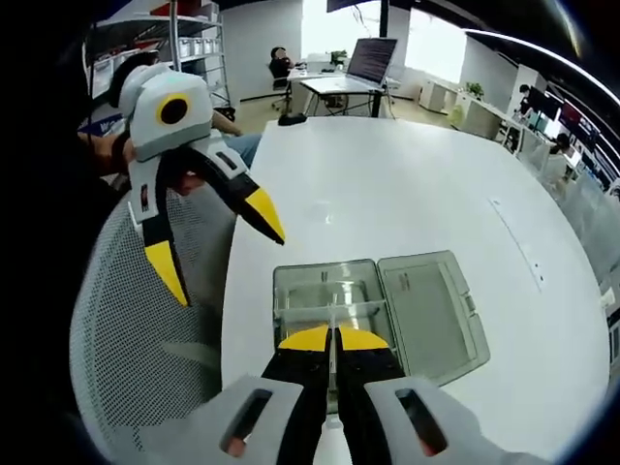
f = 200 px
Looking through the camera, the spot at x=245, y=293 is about 25.1 cm away.
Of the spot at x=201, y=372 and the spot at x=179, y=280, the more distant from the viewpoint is the spot at x=201, y=372.
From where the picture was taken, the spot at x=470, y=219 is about 35.0 cm away.
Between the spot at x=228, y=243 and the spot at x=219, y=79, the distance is 353.1 cm.
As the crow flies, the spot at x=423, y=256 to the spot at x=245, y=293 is 24.1 cm.
